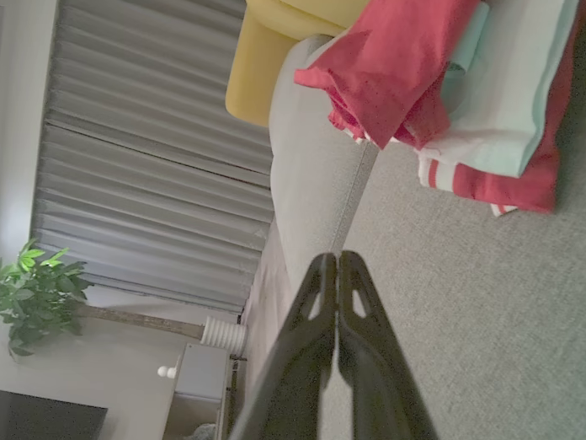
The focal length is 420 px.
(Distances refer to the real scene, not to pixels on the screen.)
The vector from the spot at pixel [91, 108] to the spot at pixel [151, 385] has a length of 2.29 m.
Of the spot at pixel [412, 188] and the spot at pixel [446, 409], the one nearer the lens is the spot at pixel [446, 409].
Straight-line distance, the spot at pixel [242, 309] to the spot at pixel [412, 188]: 4.21 m.
From where the picture was taken, the spot at pixel [415, 336] is about 0.22 m away.
The straight-line distance between the spot at pixel [446, 409] and the spot at pixel [415, 336] is 0.05 m.
From where the picture was taken, the spot at pixel [242, 309] is about 4.34 m away.
From the viewpoint of this photo, the spot at pixel [151, 385] is 3.18 m away.
